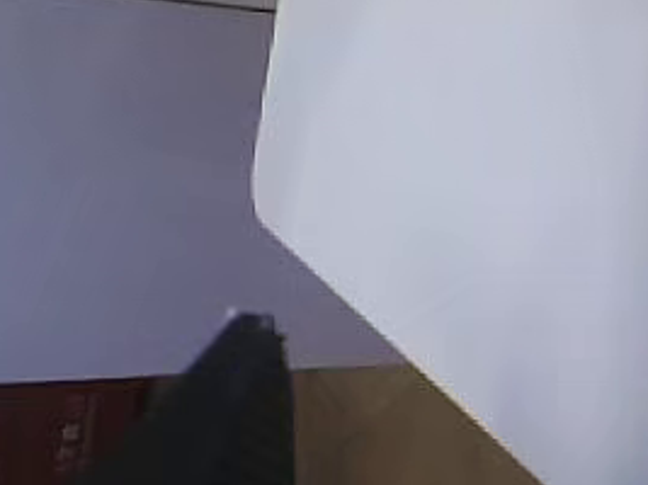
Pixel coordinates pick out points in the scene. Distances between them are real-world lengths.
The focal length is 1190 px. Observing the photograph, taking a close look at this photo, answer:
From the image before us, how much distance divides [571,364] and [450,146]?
0.120 metres

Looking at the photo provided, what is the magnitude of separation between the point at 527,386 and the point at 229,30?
0.890 m

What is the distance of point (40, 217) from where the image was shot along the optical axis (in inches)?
48.43

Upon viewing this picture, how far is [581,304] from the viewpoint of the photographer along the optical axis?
1.341 ft

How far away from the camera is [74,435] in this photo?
3268mm

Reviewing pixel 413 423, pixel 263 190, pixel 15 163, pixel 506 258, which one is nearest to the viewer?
pixel 506 258

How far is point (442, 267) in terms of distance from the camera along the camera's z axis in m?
0.502

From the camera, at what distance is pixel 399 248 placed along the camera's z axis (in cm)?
54.0

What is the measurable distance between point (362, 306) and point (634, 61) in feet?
0.762

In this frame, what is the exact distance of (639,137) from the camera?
37.7cm

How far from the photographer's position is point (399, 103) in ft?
1.769

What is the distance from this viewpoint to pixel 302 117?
0.648m

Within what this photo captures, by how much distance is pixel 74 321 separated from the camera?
1.268 m

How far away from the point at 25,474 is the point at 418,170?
2.900 m

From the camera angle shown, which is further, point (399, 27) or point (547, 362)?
point (399, 27)

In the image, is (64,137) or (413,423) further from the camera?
(413,423)

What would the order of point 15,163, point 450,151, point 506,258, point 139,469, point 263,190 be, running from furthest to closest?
1. point 15,163
2. point 263,190
3. point 450,151
4. point 506,258
5. point 139,469

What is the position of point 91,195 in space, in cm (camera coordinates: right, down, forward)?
(-23.2, -5.0, 124.2)

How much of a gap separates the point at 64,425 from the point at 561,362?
9.708ft

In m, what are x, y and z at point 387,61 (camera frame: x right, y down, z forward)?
(0.029, -0.084, 0.550)

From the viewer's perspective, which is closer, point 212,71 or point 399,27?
point 399,27

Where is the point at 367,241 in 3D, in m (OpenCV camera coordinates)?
(0.021, 0.000, 0.570)

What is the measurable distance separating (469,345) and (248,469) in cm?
38.6
